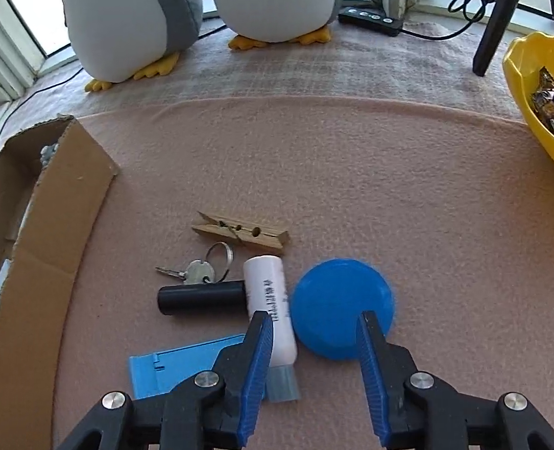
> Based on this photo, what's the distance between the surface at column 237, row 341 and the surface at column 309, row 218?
roughly 7.9 cm
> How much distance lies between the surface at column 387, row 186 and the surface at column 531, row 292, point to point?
roughly 10.7 cm
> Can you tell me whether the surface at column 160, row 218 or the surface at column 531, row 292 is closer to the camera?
the surface at column 531, row 292
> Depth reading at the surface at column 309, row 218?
roughly 18.1 cm
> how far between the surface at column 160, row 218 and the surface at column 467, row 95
roughly 25.0 cm
